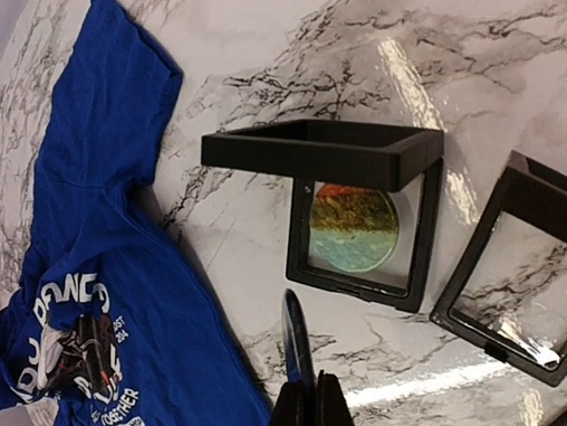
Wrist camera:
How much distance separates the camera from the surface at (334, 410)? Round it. 8cm
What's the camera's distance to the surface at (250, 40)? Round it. 20cm
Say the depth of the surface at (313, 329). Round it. 20cm
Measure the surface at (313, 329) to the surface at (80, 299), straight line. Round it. 22cm
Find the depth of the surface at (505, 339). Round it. 14cm
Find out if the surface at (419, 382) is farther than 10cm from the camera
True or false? true
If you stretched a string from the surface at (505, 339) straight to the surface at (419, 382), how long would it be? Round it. 5cm
